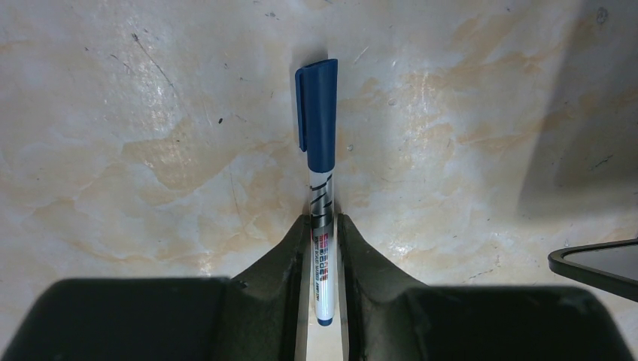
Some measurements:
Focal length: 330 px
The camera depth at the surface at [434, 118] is 0.131 m.
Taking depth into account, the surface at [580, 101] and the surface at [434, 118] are 0.062 m apart.
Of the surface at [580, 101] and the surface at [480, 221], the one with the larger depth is the surface at [480, 221].
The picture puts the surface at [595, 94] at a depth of 0.132 m.
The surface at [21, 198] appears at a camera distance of 0.131 m.
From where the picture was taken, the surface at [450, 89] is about 0.125 m away.
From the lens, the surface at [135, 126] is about 0.120 m away.
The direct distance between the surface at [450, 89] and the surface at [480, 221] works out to 0.074 m.
